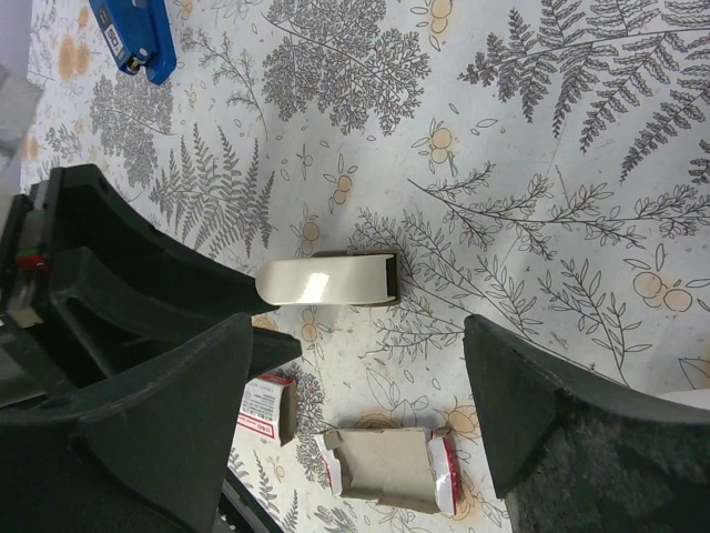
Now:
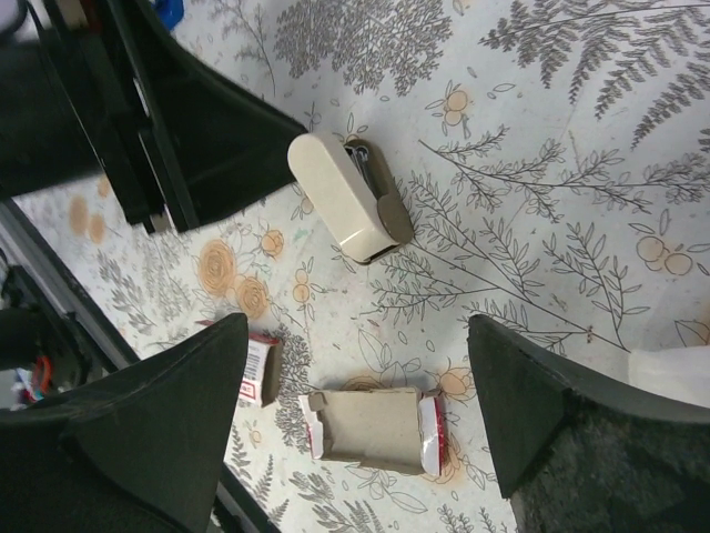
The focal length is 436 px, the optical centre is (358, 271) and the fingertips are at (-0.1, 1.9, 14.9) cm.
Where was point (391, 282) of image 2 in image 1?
[393, 321]
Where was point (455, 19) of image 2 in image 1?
[432, 55]
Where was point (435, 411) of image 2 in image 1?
[445, 450]
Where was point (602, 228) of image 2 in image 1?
[597, 264]
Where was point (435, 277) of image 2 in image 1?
[435, 315]
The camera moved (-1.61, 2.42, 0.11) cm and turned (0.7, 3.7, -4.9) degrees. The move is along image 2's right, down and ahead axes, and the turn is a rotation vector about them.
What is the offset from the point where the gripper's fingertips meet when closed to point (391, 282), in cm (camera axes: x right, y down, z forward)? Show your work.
Same point in image 1: (393, 321)
Lens distortion: small
Corrected for the turn = (393, 321) rotated by (-0.7, -3.7, 4.9) degrees = (360, 328)
Disparity in y = 328 - 282 = 46 px
Pixels from centre = 328 - 271 = 57 px
Depth = (focal length × move down - pixels from centre × move ahead) / disparity = (436 × 2.42 - 57 × 0.11) / 46 = (1055.12 - 6.27) / 46 = 1048.85 / 46 = 22.8 cm
Right of the camera = (x - centre x) × depth / focal length = (391 - 358) × 22.8 / 436 = 1.7 cm
Down from the camera = (y - centre y) × depth / focal length = (282 - 271) × 22.8 / 436 = 0.6 cm
Offset = (right, down, depth) - fingertips = (1.7, 0.6, 22.8) - (-0.1, 1.9, 14.9) = (1.8, -1.3, 7.9) cm
Between the fingers? no
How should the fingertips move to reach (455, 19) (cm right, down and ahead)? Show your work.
Same point in image 1: (432, 55)
Lens distortion: small
Corrected for the turn = (432, 55) rotated by (-0.7, -3.7, 4.9) degrees = (421, 70)
Disparity in y = 70 - 19 = 51 px
Pixels from centre = 70 - 271 = -201 px
Depth = (focal length × move down - pixels from centre × move ahead) / disparity = (436 × 2.42 - (-201) × 0.11) / 51 = (1055.12 - (-22.11)) / 51 = 1077.23 / 51 = 21.1 cm
Right of the camera = (x - centre x) × depth / focal length = (455 - 358) × 21.1 / 436 = 4.7 cm
Down from the camera = (y - centre y) × depth / focal length = (19 - 271) × 21.1 / 436 = -12.2 cm
Offset = (right, down, depth) - fingertips = (4.7, -12.2, 21.1) - (-0.1, 1.9, 14.9) = (4.8, -14.1, 6.2) cm
Between the fingers? no
